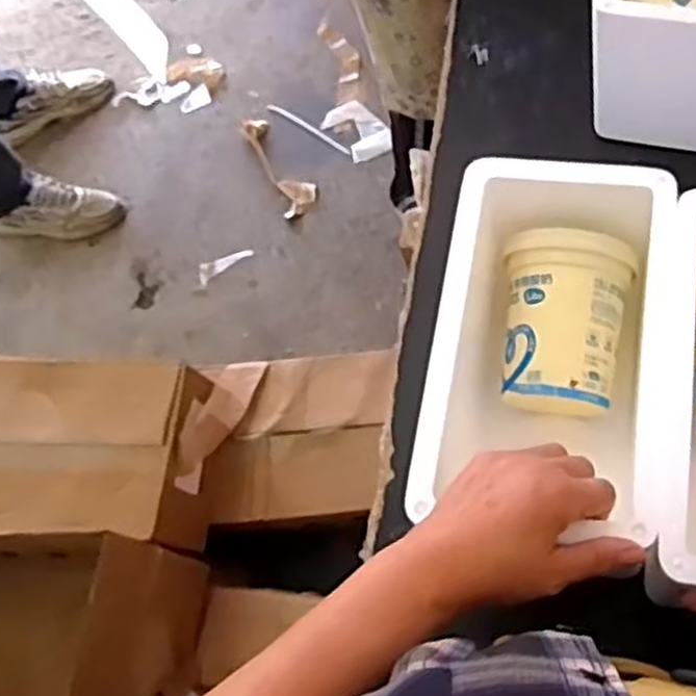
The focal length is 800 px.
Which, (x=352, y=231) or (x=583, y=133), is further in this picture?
(x=352, y=231)

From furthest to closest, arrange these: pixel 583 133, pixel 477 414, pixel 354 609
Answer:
1. pixel 583 133
2. pixel 477 414
3. pixel 354 609

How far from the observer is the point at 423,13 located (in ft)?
3.765

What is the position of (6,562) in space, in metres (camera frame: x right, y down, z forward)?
(-0.450, 0.294, 1.297)

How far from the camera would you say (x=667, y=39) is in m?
0.652

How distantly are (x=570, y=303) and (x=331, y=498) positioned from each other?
2.285 ft

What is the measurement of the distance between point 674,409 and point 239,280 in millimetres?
1379

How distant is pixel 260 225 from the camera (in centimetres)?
182.7

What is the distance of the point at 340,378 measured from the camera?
4.258 feet

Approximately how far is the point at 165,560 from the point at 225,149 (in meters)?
1.058

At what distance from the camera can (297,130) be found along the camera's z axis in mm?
1869

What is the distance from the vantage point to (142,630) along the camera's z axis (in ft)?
3.590

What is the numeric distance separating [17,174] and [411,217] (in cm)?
120.0

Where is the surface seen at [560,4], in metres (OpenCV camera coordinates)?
(0.239, -0.389, 0.859)

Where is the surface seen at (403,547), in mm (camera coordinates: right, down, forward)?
(36, 113, 472)

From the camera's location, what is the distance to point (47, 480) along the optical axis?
3.929 ft

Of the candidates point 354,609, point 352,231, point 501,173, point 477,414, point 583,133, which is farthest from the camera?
point 352,231

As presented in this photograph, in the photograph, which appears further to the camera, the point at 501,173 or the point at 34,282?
the point at 34,282

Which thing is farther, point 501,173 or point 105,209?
point 105,209

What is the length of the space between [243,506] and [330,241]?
70.2 cm

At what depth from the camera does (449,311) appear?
1.898 feet

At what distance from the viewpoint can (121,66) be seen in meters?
2.093

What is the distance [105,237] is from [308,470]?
2.946ft
